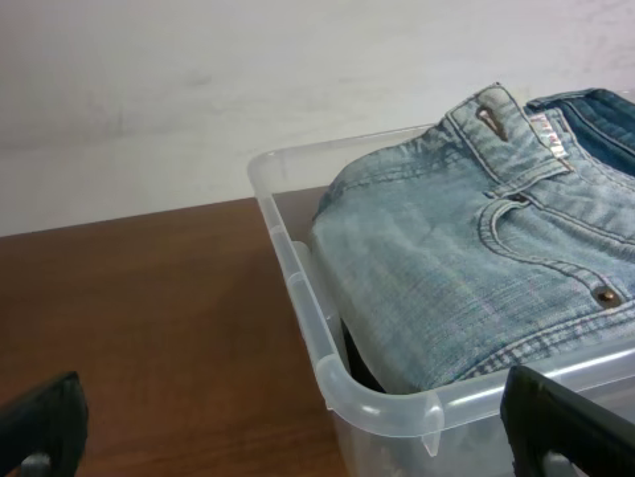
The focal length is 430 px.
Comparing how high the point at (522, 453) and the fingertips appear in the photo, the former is lower.
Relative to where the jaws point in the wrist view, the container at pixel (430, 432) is 4.6 cm down.
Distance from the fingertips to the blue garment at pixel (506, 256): 14.8 cm.
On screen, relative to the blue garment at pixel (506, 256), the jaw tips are lower.
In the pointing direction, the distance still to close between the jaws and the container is 2.7 cm.
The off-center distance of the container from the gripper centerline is 4.5 cm to the right.
